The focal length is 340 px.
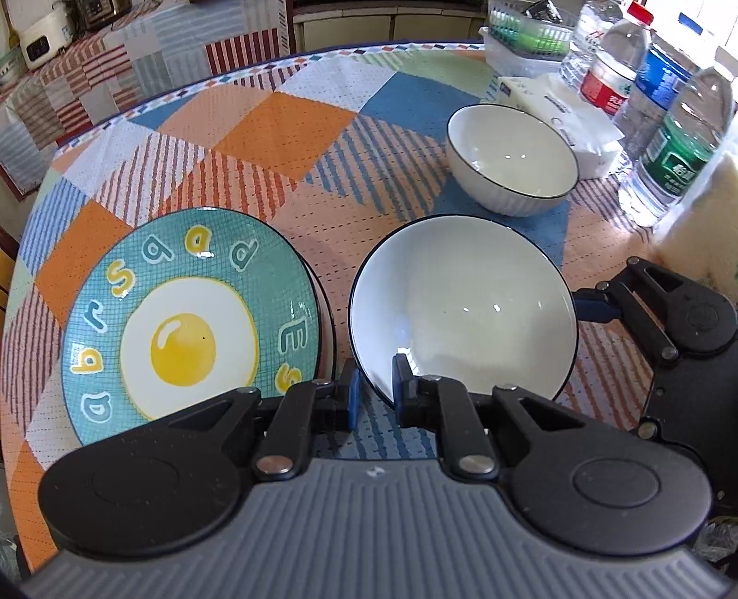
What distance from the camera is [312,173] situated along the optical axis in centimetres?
30.7

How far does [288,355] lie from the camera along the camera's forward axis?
19.8 cm

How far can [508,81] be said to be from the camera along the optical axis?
32.3 centimetres

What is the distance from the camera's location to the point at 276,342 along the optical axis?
20.5 cm

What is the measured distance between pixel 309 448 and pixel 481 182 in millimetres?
222

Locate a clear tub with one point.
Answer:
(526, 41)

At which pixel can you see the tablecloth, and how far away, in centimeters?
(276,152), 32.0 centimeters

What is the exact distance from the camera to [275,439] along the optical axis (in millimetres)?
69

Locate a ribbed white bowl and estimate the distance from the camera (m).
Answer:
(512, 159), 0.282 m

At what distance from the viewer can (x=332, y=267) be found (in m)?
0.261

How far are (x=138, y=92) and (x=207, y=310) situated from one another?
1.184 metres

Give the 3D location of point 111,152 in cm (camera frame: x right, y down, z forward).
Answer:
(-34.8, -17.5, 33.3)

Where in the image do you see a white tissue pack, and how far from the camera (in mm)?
[567, 120], 287 mm

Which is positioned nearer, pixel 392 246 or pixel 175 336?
pixel 392 246

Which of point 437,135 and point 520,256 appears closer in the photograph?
point 520,256

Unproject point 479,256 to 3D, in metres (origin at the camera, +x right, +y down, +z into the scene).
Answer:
(0.058, -0.015, 0.181)

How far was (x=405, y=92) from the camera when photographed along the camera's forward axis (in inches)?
14.90

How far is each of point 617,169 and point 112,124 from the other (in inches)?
27.16

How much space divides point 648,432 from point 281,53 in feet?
4.283

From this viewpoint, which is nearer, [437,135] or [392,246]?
[392,246]

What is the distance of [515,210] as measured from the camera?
24.9 centimetres
